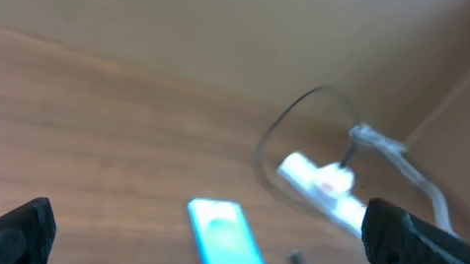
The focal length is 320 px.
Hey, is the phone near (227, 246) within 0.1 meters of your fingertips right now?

no

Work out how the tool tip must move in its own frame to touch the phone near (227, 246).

right: 0.017 meters, down: 0.219 meters and forward: 0.168 meters

